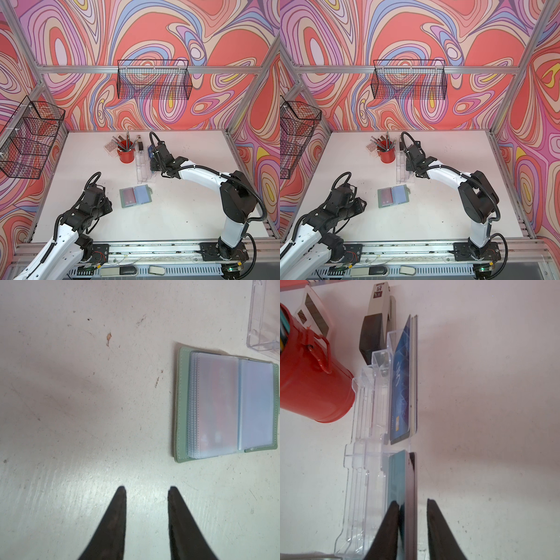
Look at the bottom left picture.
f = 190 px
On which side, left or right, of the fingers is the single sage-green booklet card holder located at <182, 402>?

Right

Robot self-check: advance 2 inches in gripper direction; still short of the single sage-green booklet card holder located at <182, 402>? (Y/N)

Y

